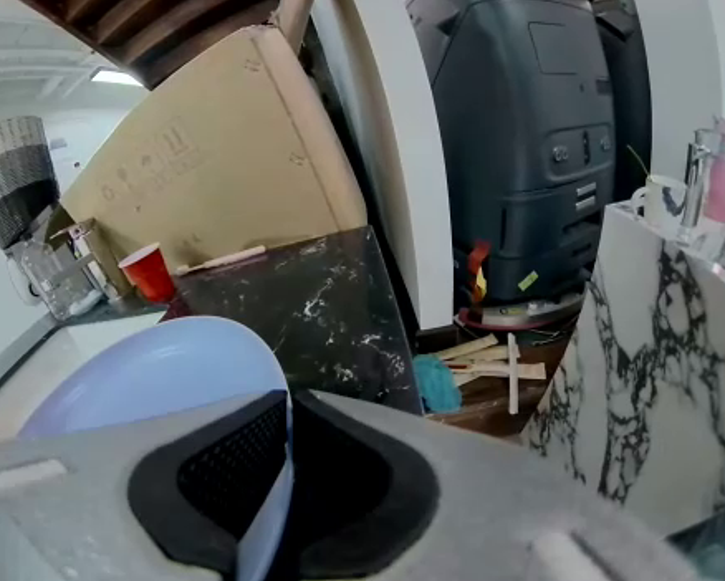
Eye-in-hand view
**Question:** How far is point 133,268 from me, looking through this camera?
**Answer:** Maybe 26.3 centimeters.

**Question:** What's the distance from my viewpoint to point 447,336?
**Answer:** 80.6 centimeters or so.

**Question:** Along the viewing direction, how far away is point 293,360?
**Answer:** 18.0 centimeters or so.

